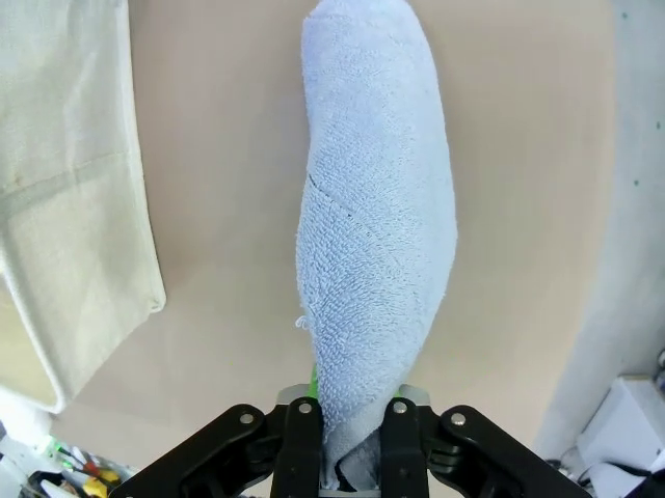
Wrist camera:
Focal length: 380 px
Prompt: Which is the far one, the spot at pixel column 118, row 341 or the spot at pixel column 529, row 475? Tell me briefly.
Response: The spot at pixel column 118, row 341, I'd say.

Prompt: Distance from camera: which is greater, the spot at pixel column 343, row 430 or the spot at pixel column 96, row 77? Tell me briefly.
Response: The spot at pixel column 96, row 77 is deeper.

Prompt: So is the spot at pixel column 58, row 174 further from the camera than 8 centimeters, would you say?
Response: Yes.

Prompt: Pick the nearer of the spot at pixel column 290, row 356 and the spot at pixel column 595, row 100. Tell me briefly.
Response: That's the spot at pixel column 595, row 100.

